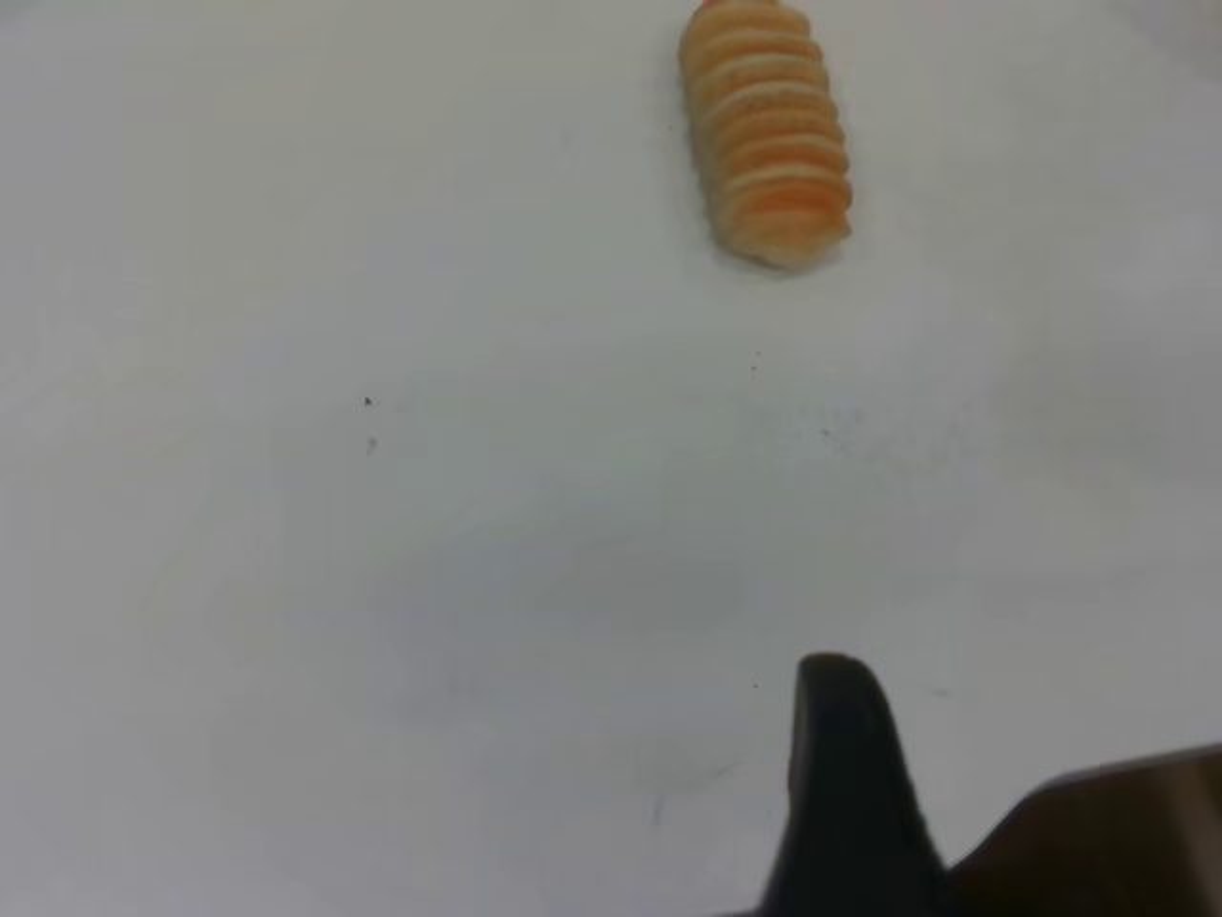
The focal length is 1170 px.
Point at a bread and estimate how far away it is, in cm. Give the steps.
Position in the image: (766, 128)
Edges: (695, 146), (837, 116)
Size in pixels = √((837 − 695)² + (146 − 116)²) = 145 px
True size ≈ 6.3 cm
Depth = focal length × true size / size in pixels = 1170 × 6.3 / 145 = 50.8 cm
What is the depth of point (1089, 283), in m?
0.505
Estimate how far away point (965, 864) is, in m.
0.413
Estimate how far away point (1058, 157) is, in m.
0.534
